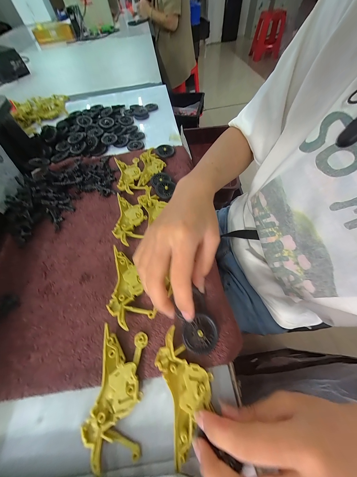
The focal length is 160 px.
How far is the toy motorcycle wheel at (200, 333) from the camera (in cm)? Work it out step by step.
Edges: (200, 313), (200, 355)
True size ≈ 4.4 cm
Apparent size = 355 − 313 = 42 px
Depth = focal length × true size ÷ apparent size = 160 × 4.4 ÷ 42 = 16.8 cm
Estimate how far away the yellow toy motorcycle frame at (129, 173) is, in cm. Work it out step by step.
Edges: (115, 157), (133, 194)
True size ≈ 7.9 cm
Apparent size = √((133 − 115)² + (194 − 157)²) = 41 px
Depth = focal length × true size ÷ apparent size = 160 × 7.9 ÷ 41 = 30.8 cm
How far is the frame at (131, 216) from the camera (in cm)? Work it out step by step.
Edges: (117, 192), (127, 246)
True size ≈ 8.7 cm
Apparent size = √((127 − 117)² + (246 − 192)²) = 55 px
Depth = focal length × true size ÷ apparent size = 160 × 8.7 ÷ 55 = 25.3 cm
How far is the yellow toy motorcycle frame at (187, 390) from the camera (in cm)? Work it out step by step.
Edges: (171, 326), (178, 471)
True size ≈ 14.0 cm
Apparent size = √((178 − 171)² + (471 − 326)²) = 145 px
Depth = focal length × true size ÷ apparent size = 160 × 14.0 ÷ 145 = 15.4 cm
